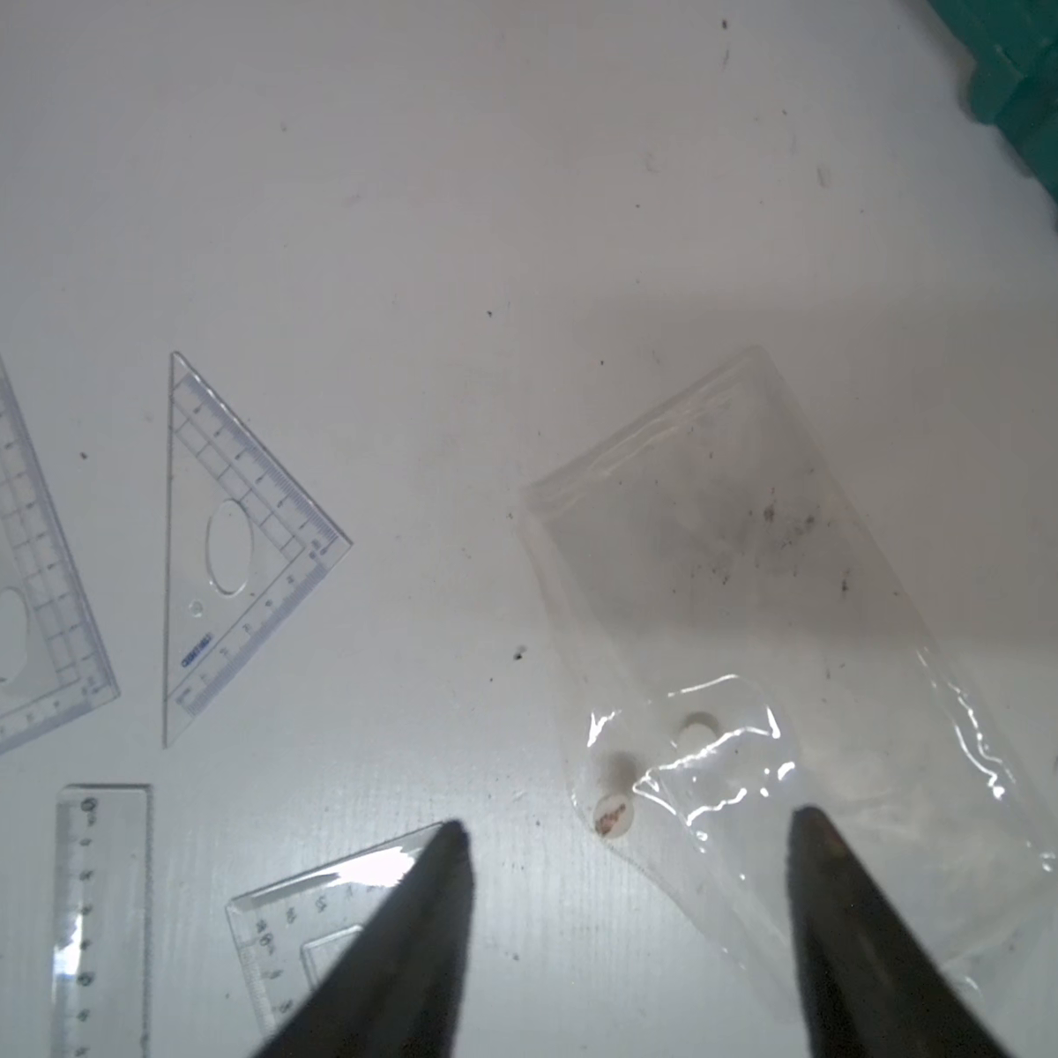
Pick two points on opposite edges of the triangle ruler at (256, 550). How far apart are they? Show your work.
Real size: about 5.8 cm
Endpoints: (168, 549), (345, 552)
Size in the image = sqrt((345 - 168)^2 + (552 - 549)^2) = 177 px
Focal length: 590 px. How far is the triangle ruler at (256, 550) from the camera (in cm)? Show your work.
Depth = focal length * real size / size in the image = 590 * 5.8 / 177 = 19.3 cm
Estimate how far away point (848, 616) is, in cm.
18.4
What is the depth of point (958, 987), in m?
0.178
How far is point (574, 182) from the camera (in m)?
0.193
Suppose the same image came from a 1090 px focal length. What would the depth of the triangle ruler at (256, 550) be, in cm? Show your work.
Depth = focal length * real size / size in the image = 1090 * 5.8 / 177 = 35.7 cm
